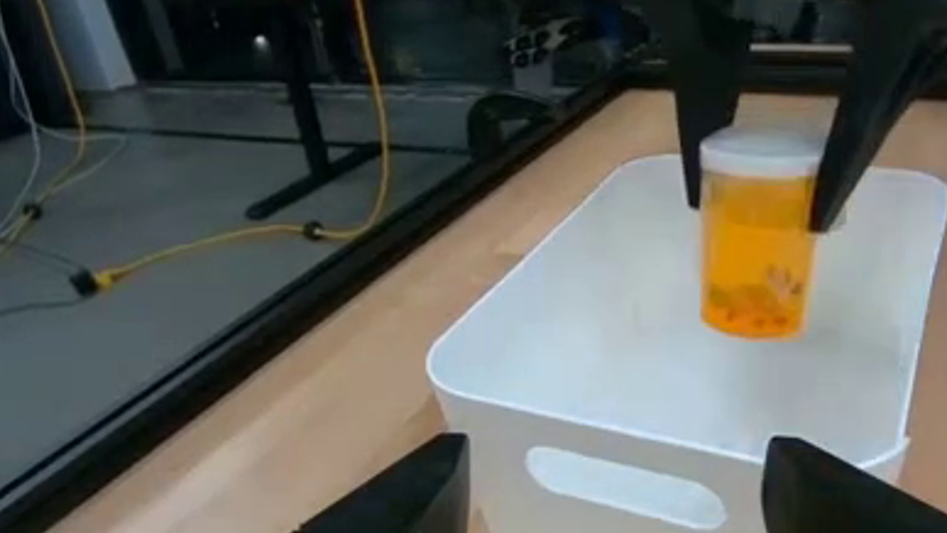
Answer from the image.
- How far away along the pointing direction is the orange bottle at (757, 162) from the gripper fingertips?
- About 6.7 in.
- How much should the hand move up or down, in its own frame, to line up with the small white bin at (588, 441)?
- Down: 1.7 in.
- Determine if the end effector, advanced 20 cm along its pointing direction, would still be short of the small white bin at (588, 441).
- Nope.
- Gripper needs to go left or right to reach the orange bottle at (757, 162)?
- Right.
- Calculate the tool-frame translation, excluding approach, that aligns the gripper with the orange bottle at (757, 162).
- Right: 2.3 in and up: 0.8 in.
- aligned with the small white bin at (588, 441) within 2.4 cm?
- Nope.
